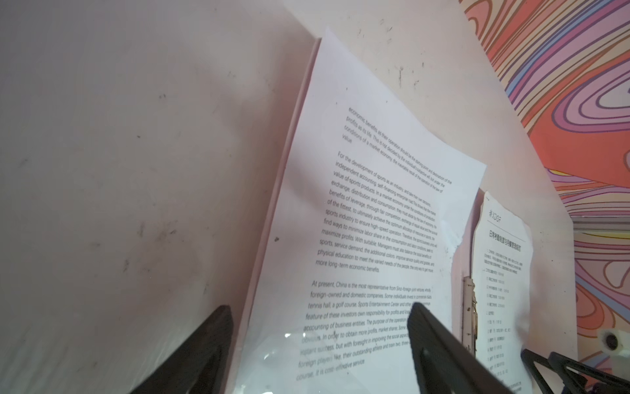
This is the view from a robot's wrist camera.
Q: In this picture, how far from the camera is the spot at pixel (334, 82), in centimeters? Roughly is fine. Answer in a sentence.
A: The depth of the spot at pixel (334, 82) is 17 cm.
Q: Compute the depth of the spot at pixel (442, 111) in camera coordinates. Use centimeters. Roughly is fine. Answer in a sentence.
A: In camera coordinates, the spot at pixel (442, 111) has a depth of 27 cm.
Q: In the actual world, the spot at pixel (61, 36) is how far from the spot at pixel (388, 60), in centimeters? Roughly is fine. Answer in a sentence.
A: The estimated distance from the spot at pixel (388, 60) to the spot at pixel (61, 36) is 22 cm.
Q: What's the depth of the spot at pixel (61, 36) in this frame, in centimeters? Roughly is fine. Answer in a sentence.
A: The spot at pixel (61, 36) has a depth from the camera of 9 cm.
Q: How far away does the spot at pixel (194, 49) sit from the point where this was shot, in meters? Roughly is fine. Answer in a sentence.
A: The spot at pixel (194, 49) has a depth from the camera of 0.12 m.
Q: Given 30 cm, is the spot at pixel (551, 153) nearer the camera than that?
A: No.
